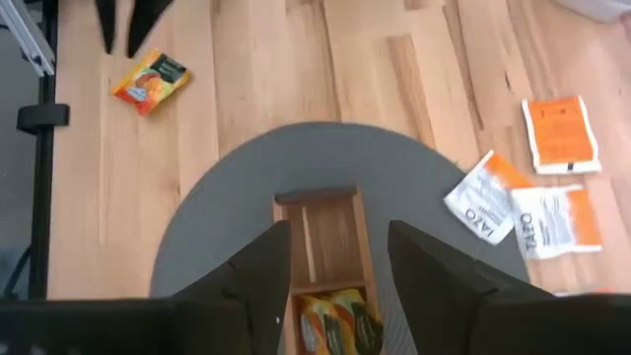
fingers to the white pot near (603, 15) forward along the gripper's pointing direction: 29 cm
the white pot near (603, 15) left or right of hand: right
